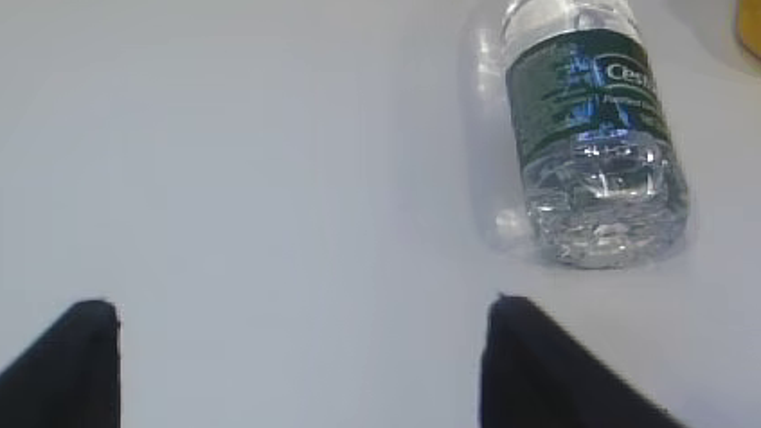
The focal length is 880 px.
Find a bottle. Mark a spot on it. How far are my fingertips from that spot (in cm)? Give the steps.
Where the fingertips would meet: pixel (299, 362), depth ≈ 12.0 cm
Bottle: pixel (603, 184), depth ≈ 32.6 cm
Ahead = object depth − fingertip depth = 32.6 − 12.0 = 20.6 cm
Right of the fingertips ≈ 11.6 cm
Down from the fingertips ≈ -1.2 cm
Straight-line distance = √(ahead² + right² + down²) = √(20.6² + 11.6² + (-1.2)²) = 23.7 cm
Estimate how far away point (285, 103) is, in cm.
43.1
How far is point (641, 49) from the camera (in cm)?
37.3
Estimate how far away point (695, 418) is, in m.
0.324
